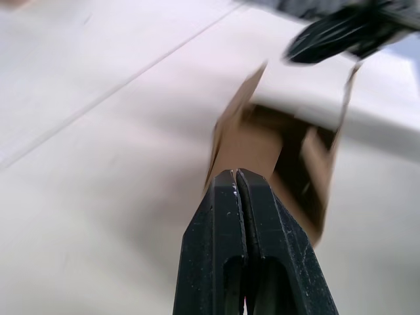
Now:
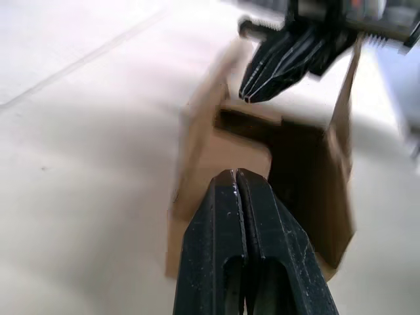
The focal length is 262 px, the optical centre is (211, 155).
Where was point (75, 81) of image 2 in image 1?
[138, 87]
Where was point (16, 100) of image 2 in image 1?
[96, 102]
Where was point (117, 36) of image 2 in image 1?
[170, 48]
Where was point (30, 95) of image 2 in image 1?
[106, 98]
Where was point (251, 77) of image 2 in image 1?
moved
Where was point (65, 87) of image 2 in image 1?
[131, 92]
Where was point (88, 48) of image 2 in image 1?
[147, 60]
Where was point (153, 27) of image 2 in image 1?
[200, 39]
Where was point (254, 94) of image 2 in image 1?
moved
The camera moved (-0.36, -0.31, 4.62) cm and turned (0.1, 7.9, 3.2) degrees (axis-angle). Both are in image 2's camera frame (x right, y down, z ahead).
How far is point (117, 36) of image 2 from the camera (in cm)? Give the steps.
Same point in image 1: (170, 48)
Lens distortion: small
Corrected for the turn = (170, 48) rotated by (-0.1, -7.9, -3.2) degrees = (126, 49)
Shift in y = 49 − 36 = 13 px
Pixels from centre = 49 − 155 = -106 px
Depth = (focal length × move down − pixels from centre × move ahead) ÷ shift = (262 × (-0.31) − (-106) × 4.62) ÷ 13 = (-81.22 − (-489.72)) ÷ 13 = 408.5 ÷ 13 = 31.4 cm
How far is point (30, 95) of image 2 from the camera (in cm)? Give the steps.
Same point in image 1: (106, 98)
Lens distortion: small
Corrected for the turn = (106, 98) rotated by (-0.1, -7.9, -3.2) degrees = (58, 102)
Shift in x = 58 − 30 = 28 px
Pixels from centre = 58 − 211 = -153 px
Depth = (focal length × move right − pixels from centre × move ahead) ÷ shift = (262 × (-0.36) − (-153) × 4.62) ÷ 28 = (-94.32 − (-706.86)) ÷ 28 = 612.54 ÷ 28 = 21.9 cm
